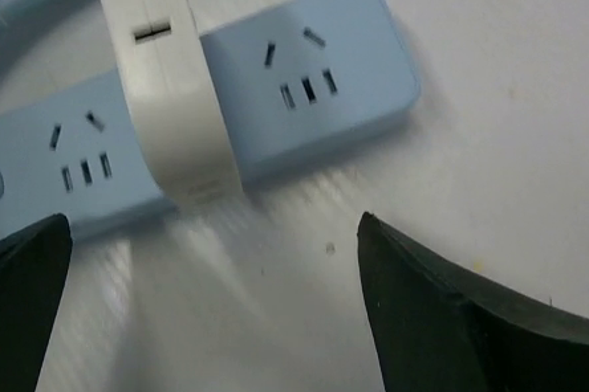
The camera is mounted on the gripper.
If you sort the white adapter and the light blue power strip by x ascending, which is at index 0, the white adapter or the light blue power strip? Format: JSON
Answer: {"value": "the white adapter"}
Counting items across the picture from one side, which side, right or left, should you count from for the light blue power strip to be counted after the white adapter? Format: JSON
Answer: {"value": "left"}
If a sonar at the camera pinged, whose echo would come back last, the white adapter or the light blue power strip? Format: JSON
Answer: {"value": "the light blue power strip"}
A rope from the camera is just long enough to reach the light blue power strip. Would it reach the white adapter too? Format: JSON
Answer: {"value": "yes"}
